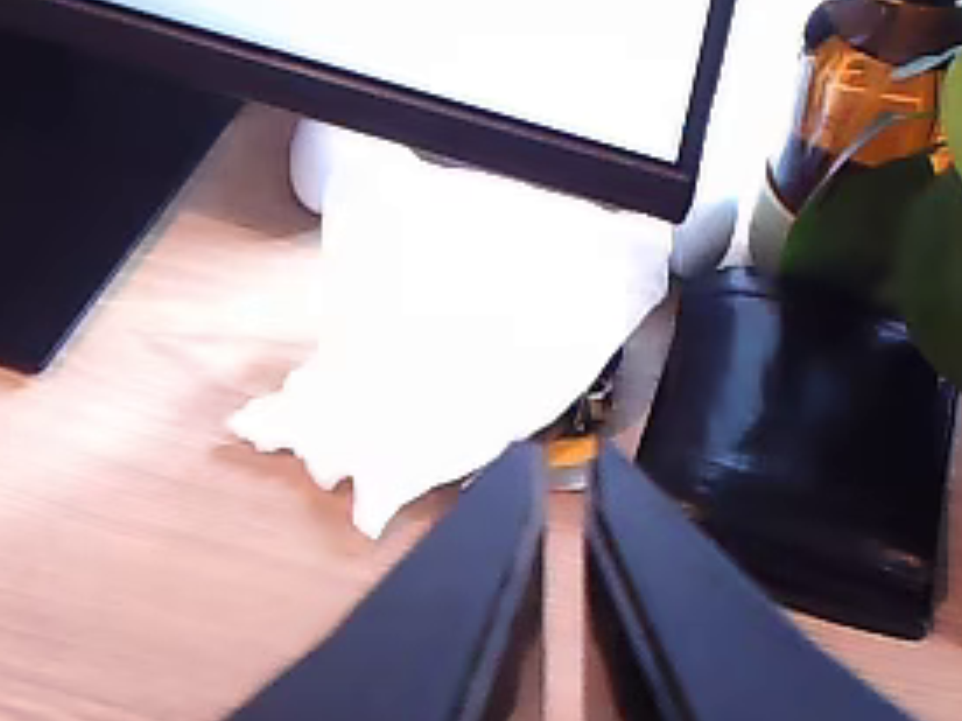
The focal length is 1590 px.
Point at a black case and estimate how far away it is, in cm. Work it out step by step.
Pixel: (799, 428)
Endpoints: (656, 405), (942, 485)
Apparent span = sqrt((942 - 656)^2 + (485 - 405)^2) = 297 px
Physical span: about 8.8 cm
Distance from the camera = focal length * physical span / apparent span = 1590 * 8.8 / 297 = 47.1 cm
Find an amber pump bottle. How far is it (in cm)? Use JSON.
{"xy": [869, 110], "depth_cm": 47.9}
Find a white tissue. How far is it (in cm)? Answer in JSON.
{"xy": [487, 295], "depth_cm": 47.9}
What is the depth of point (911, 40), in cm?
47.5
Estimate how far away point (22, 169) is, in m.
0.563
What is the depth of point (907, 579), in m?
0.452
